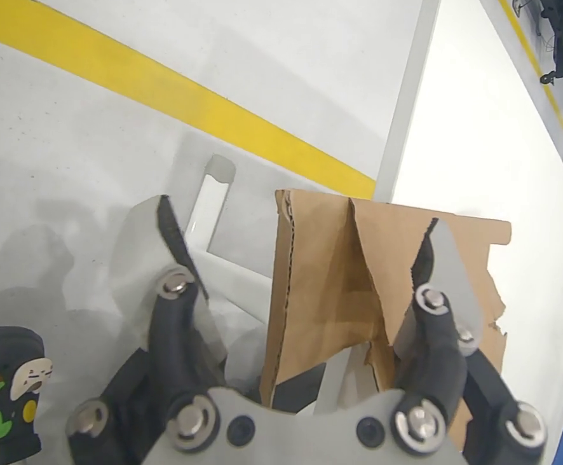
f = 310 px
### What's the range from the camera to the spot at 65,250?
roughly 598 millimeters

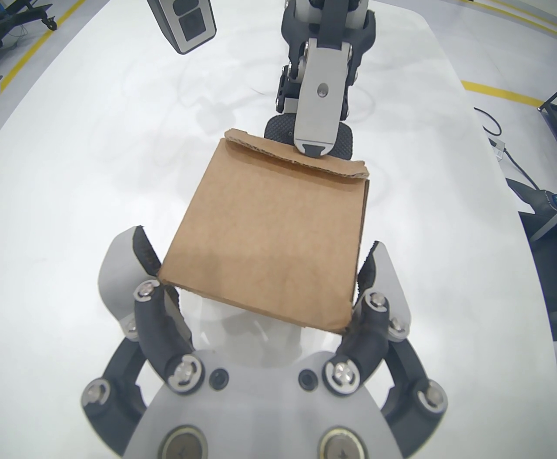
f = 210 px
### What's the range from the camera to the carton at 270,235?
roughly 92 millimeters

